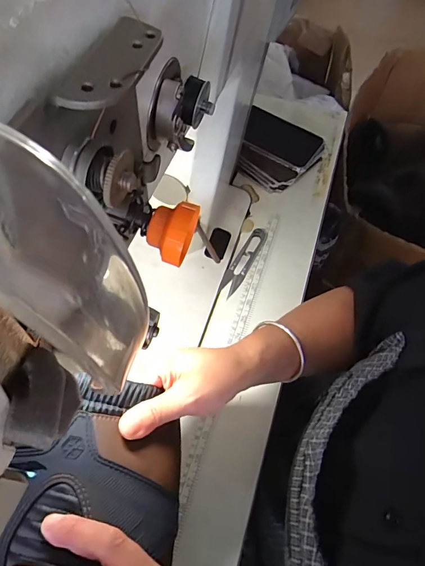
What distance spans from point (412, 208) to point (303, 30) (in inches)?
24.59

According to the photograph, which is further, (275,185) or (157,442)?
(275,185)

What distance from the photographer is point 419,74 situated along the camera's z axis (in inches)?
41.90

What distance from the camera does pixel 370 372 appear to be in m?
0.320

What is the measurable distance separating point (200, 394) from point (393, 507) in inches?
5.87

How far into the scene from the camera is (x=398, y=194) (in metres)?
0.969

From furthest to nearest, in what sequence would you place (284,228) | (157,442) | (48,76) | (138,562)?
(284,228)
(157,442)
(138,562)
(48,76)

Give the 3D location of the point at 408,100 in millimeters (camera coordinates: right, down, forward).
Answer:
(557, -520, 1107)

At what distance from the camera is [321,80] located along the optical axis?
1.232 meters

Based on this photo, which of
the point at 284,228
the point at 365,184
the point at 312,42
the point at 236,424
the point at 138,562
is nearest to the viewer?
the point at 138,562

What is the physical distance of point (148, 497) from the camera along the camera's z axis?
26.3cm

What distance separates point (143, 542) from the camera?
0.243m

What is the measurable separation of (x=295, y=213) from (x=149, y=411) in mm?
406

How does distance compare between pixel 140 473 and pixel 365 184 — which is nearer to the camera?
pixel 140 473

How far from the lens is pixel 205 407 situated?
0.296 m

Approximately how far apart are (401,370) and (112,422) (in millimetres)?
221

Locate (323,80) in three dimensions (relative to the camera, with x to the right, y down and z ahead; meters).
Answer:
(0.351, -0.643, 1.233)

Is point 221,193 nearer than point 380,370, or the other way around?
point 380,370

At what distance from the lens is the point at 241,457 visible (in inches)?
17.23

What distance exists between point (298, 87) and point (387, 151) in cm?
31.8

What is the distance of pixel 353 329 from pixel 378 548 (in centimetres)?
20.8

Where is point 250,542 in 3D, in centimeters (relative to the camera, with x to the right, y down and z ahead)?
(5.0, 34.2, 51.3)

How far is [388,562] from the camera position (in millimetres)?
243
